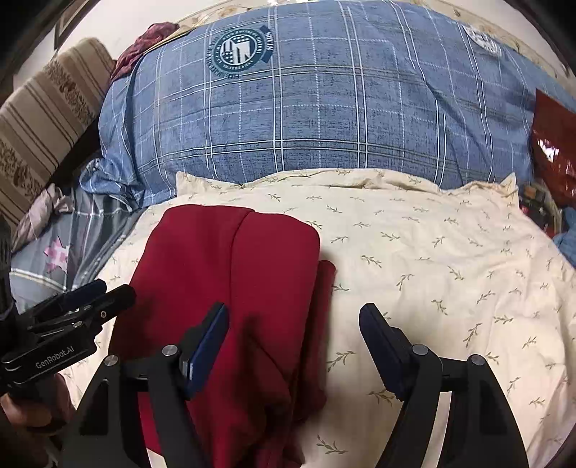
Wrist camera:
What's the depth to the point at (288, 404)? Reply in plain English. As far as I can tell, the point at (288, 404) is 9.3 cm from the camera.
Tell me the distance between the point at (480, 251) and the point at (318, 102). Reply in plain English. The 3D distance between the point at (480, 251) and the point at (318, 102) comes to 34.6 cm.
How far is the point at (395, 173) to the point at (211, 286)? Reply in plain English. In the real scene, the point at (395, 173) and the point at (211, 286) are separated by 35.0 cm, point to point.
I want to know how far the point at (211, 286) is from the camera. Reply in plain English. The depth at the point at (211, 286) is 15.4 cm.
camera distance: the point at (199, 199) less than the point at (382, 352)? No
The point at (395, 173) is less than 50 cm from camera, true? Yes
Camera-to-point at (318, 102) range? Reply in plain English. Measured from the camera, the point at (318, 102) is 32.9 cm away.
